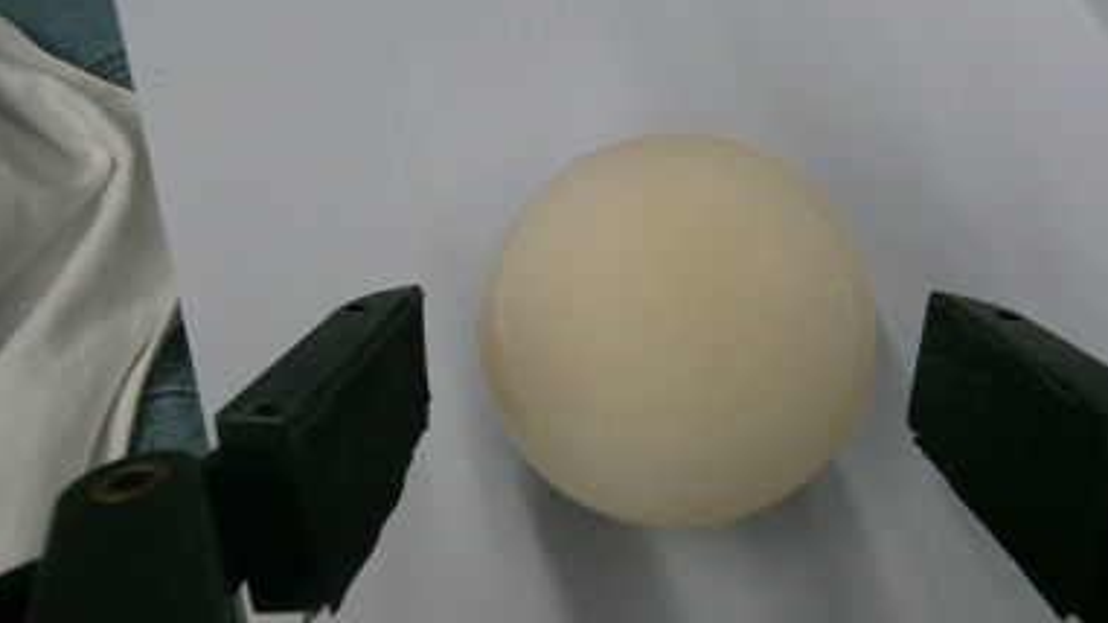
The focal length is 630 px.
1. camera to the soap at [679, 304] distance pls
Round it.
0.10 metres.
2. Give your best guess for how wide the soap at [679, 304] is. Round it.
0.06 metres.
